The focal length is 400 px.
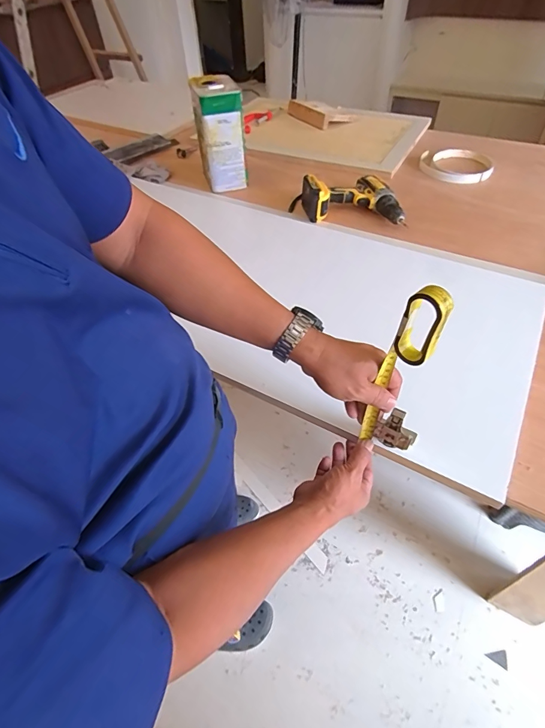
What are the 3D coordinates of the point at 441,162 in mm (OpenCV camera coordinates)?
(484, -578, 1134)

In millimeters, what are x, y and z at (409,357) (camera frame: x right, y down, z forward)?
(137, -7, 393)

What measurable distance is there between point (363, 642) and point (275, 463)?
21.95 inches

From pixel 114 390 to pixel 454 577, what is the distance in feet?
3.963

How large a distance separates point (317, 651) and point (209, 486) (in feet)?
2.941

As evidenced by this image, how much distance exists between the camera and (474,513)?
4.060 feet

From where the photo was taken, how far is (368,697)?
3.138ft

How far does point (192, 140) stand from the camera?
4.318 feet

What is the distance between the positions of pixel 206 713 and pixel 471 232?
4.202 ft

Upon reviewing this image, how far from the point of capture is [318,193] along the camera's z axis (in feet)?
2.983

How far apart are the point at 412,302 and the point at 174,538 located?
304mm

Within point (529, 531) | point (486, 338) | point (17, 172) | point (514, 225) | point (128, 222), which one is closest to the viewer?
point (17, 172)

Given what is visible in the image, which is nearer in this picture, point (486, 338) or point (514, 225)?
point (486, 338)

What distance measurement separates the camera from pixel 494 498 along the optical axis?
48.1 centimetres

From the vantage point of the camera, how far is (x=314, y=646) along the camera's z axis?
102.6 centimetres

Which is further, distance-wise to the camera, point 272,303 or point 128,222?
point 272,303

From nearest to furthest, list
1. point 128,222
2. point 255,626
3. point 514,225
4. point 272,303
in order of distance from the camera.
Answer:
point 128,222 → point 272,303 → point 514,225 → point 255,626

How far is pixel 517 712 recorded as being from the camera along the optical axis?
93.9 cm

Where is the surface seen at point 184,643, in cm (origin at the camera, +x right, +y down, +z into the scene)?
(-6.3, 20.0, 28.3)

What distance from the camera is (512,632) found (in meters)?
1.033

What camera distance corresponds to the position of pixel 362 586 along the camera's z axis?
111.9cm

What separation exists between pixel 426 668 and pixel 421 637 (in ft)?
0.208

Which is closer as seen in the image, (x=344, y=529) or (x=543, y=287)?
(x=543, y=287)
